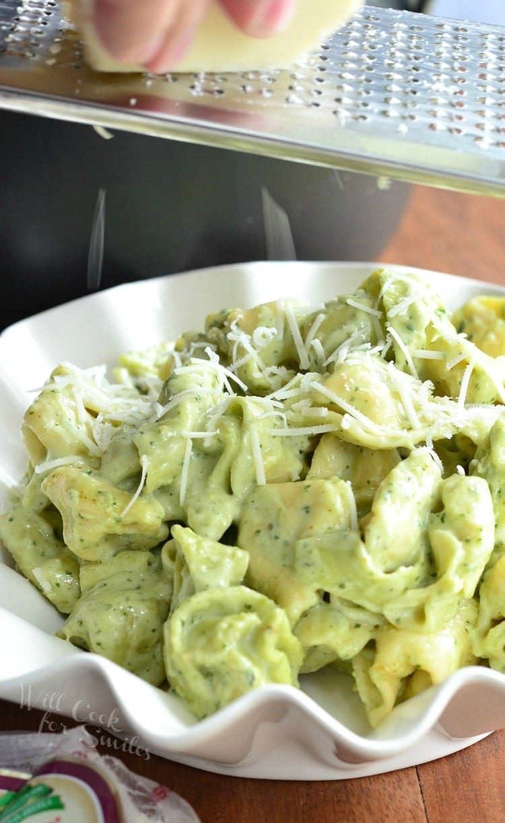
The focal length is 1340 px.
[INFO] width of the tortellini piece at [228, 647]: 29 mm.
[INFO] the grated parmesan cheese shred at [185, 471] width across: 2 mm.
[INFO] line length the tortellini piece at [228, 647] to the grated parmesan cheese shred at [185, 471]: 52 mm.
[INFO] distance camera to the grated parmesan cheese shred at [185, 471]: 330 mm.
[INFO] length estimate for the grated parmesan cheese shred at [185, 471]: 17 mm.
